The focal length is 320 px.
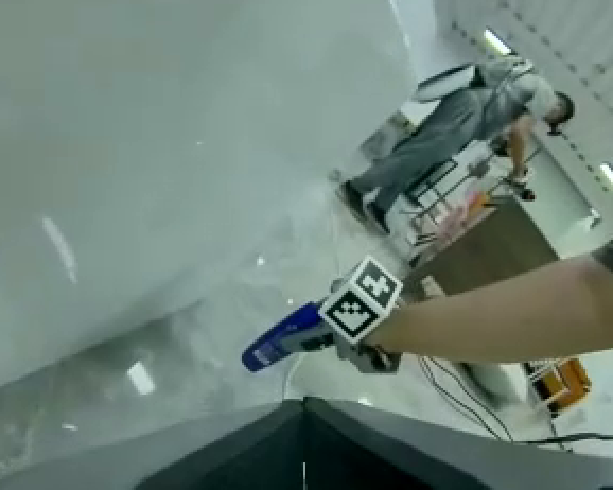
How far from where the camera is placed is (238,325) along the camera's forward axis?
2.426 feet

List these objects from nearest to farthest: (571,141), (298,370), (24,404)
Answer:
(24,404)
(298,370)
(571,141)

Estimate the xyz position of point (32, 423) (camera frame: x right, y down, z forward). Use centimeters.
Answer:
(-39.5, 26.3, 34.0)

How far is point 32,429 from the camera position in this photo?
0.335 metres

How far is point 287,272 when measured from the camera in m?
1.027

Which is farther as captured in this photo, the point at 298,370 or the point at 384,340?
the point at 298,370

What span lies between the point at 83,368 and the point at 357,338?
44.2 centimetres

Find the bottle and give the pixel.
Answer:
(283, 338)

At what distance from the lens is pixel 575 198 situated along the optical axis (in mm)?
5160

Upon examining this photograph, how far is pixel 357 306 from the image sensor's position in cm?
41.4

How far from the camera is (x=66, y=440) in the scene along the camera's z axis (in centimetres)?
36.0

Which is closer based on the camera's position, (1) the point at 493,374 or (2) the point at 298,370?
(2) the point at 298,370

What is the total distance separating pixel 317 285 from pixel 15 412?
2.924 feet

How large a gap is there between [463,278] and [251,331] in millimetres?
1248

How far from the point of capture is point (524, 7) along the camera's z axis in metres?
3.001

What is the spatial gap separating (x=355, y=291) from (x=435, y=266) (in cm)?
137.8

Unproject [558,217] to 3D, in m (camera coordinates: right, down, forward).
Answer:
(4.799, -0.517, 5.250)

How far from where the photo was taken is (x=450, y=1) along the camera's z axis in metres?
4.326
